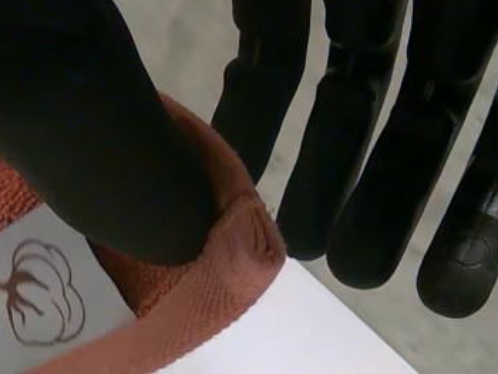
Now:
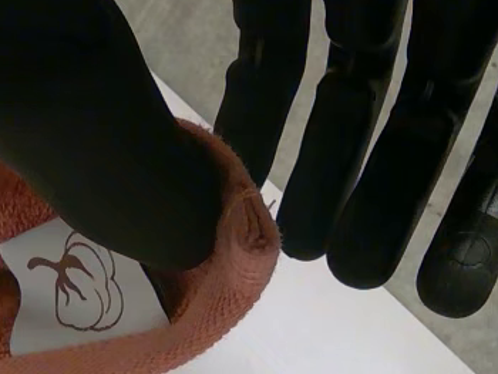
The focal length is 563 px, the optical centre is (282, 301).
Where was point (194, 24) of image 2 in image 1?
[186, 77]
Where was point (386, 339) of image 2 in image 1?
out of view
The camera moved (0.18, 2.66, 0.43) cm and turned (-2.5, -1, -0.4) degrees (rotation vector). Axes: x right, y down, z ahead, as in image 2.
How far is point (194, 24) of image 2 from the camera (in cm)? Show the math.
Match in image 1: (186, 77)
Lens distortion: small
With the camera's turn undone = (186, 77) rotated by (2.5, 1, 0.4) degrees = (196, 48)
Shift in y = 48 - 24 = 24 px
Pixels from centre = 48 - 301 = -253 px
Depth = (focal length * move down - pixels from centre * move ahead) / shift = (563 * 2.66 - (-253) * 0.43) / 24 = (1497.58 - (-108.79)) / 24 = 1606.37 / 24 = 66.9 cm
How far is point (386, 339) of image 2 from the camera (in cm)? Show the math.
Match in image 1: out of view, so can't triangulate
Estimated depth ~ 55.8 cm
